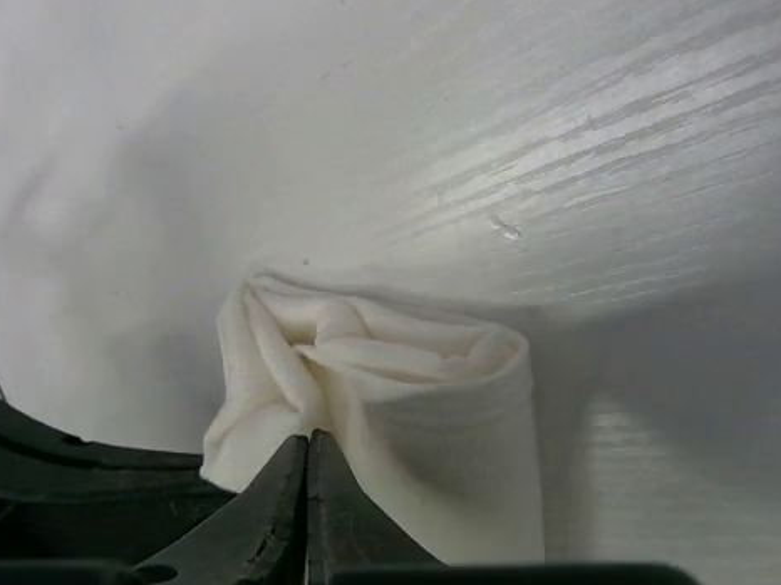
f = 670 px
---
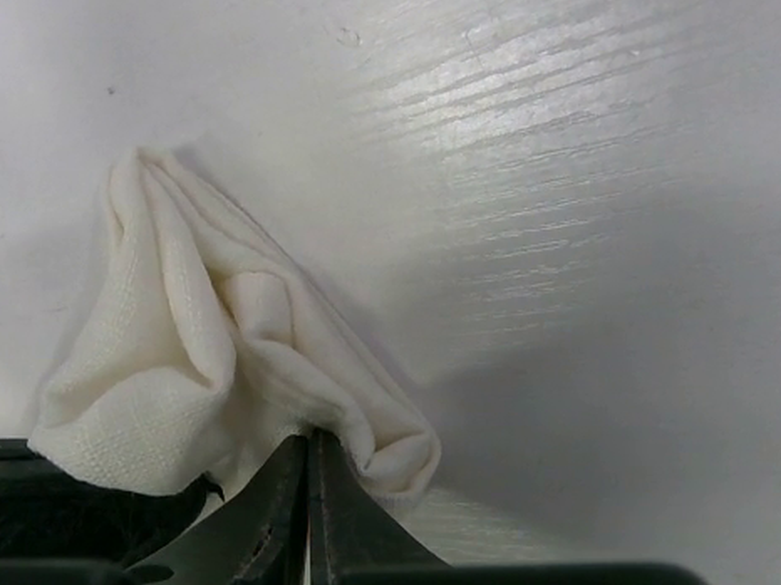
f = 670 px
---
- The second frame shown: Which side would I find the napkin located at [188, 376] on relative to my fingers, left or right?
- left
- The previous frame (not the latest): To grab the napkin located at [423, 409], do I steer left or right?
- right
